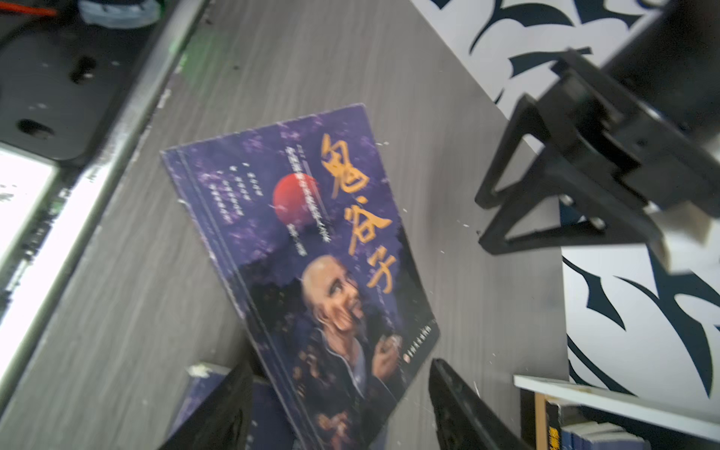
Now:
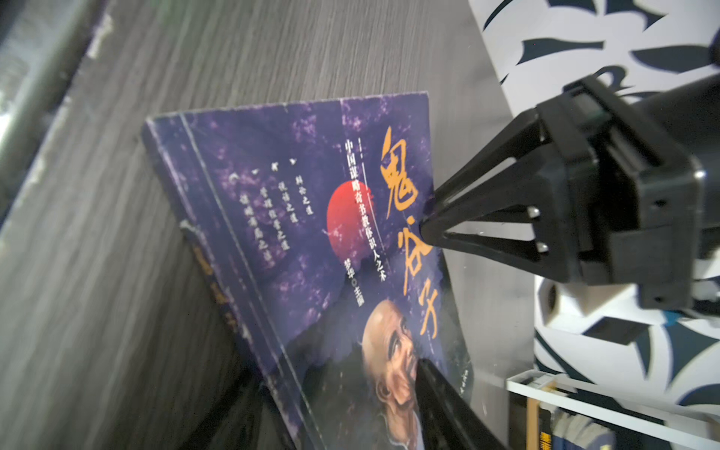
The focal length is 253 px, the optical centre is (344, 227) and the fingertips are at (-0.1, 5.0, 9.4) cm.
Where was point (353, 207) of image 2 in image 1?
[297, 190]
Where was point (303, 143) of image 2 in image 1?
[253, 153]
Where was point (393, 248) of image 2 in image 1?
[339, 220]
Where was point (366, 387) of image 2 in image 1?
[304, 308]
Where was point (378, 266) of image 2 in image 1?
[320, 231]
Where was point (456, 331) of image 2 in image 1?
[418, 293]
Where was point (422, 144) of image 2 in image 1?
[363, 141]
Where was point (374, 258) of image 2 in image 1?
[317, 225]
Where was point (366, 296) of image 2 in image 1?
[308, 250]
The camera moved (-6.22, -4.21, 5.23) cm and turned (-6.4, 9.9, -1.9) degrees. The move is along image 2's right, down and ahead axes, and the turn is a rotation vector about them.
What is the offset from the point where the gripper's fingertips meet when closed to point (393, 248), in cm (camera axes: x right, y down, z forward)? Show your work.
Match in image 1: (339, 220)
Lens distortion: small
Corrected for the turn = (339, 220) rotated by (6.4, -9.9, 1.9) degrees = (295, 190)
Shift in x = 295 - 393 = -98 px
Pixels from centre = 295 - 344 = -49 px
Depth = (focal length * move right - pixels from centre * move ahead) / shift = (253 * (-6.22) - (-49) * 5.23) / (-98) = (-1573.66 - (-256.27)) / (-98) = -1317.39 / (-98) = 13.4 cm
Right of the camera = (x - centre x) * depth / focal length = (393 - 344) * 13.4 / 253 = 2.6 cm
Down from the camera = (y - centre y) * depth / focal length = (248 - 227) * 13.4 / 253 = 1.1 cm
Offset = (right, down, depth) - fingertips = (2.6, 1.1, 13.4) - (-0.1, 5.0, 9.4) = (2.7, -3.9, 4.0) cm
Is that point where the fingertips would close? no
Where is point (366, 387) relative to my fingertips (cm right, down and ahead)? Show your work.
Match in image 1: (304, 308)
Lens distortion: small
Corrected for the turn = (304, 308) rotated by (6.4, -9.9, 1.9) degrees = (257, 278)
Shift in x = 257 - 366 = -109 px
Pixels from centre = 257 - 344 = -87 px
Depth = (focal length * move right - pixels from centre * move ahead) / shift = (253 * (-6.22) - (-87) * 5.23) / (-109) = (-1573.66 - (-455.01)) / (-109) = -1118.65 / (-109) = 10.3 cm
Right of the camera: about 0.9 cm
Down from the camera: about 6.1 cm
Offset = (right, down, depth) - fingertips = (0.9, 6.1, 10.3) - (-0.1, 5.0, 9.4) = (1.0, 1.1, 0.9) cm
Is that point where the fingertips would close? maybe
